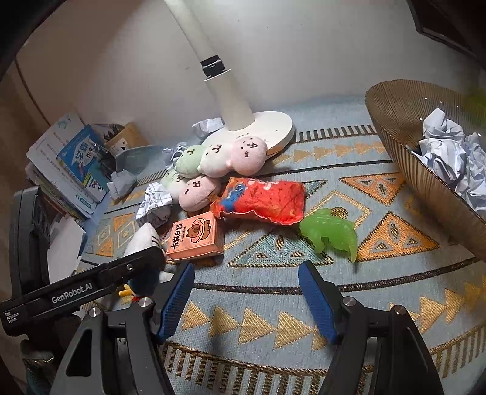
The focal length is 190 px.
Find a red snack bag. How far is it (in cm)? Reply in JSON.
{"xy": [277, 202], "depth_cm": 15.8}
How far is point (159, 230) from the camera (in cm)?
23.1
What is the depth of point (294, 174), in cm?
20.1
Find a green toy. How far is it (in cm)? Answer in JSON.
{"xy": [323, 228], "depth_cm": 12.7}
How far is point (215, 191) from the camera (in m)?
0.21
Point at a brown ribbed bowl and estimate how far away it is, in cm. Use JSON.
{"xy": [395, 129], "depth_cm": 14.7}
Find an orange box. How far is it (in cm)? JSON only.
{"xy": [198, 236], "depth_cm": 16.9}
